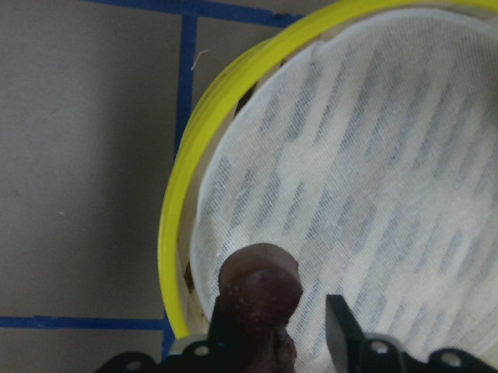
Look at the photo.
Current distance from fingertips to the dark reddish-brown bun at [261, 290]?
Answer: 2.4 centimeters
